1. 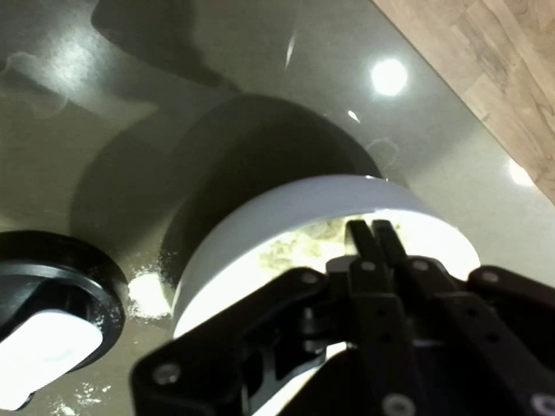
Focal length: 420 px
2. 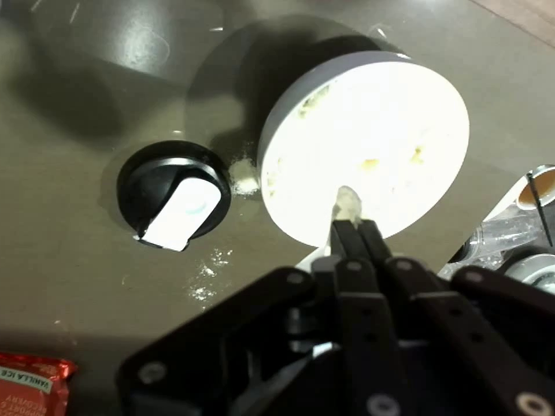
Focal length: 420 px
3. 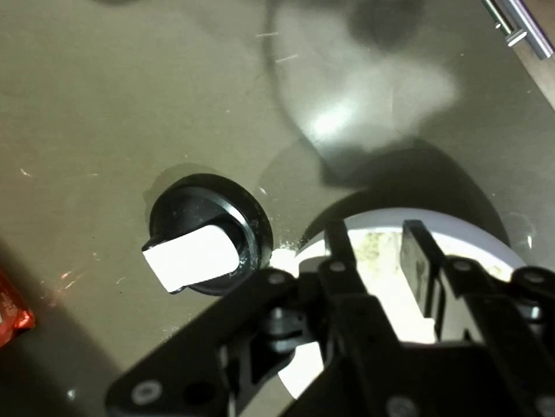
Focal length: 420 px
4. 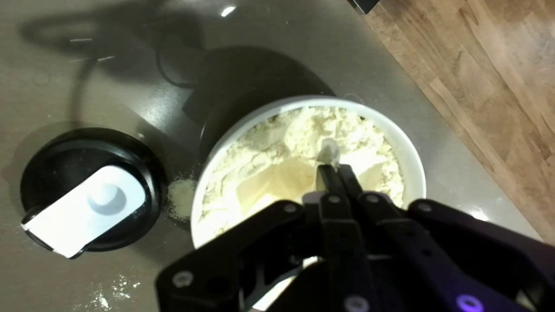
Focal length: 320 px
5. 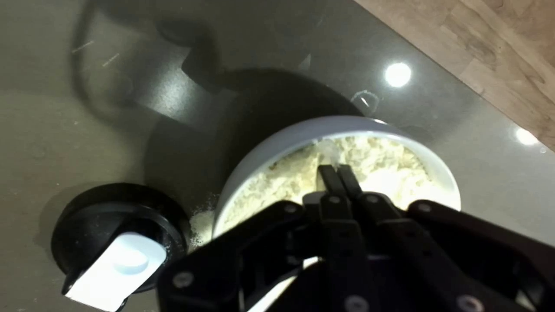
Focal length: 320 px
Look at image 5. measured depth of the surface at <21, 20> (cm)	17.5
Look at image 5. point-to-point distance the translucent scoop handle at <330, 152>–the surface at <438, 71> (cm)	12.1
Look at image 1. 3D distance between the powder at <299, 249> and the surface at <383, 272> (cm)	5.8
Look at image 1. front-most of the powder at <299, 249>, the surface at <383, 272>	surface at <383, 272>
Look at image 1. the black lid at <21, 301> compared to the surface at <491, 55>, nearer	black lid at <21, 301>
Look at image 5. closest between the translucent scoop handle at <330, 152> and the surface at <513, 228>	translucent scoop handle at <330, 152>
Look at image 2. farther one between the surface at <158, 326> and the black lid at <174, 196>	surface at <158, 326>
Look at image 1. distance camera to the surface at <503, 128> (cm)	138.9
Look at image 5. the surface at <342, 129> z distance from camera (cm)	16.9
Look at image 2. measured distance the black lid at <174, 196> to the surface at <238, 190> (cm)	8.2
